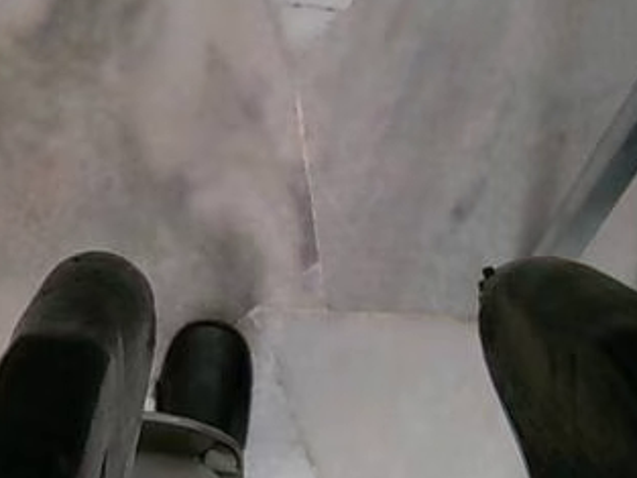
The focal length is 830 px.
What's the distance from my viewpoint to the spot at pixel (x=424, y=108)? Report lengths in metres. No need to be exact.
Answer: 0.65 metres
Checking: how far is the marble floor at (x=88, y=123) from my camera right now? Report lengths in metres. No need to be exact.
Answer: 0.63 metres
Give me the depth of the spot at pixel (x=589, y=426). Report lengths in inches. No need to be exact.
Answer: 3 inches
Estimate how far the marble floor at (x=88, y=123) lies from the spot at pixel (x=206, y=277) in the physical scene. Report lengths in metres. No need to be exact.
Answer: 0.15 metres
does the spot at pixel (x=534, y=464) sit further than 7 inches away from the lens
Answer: nope
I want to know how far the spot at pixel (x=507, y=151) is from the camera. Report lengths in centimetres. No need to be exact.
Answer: 66 centimetres
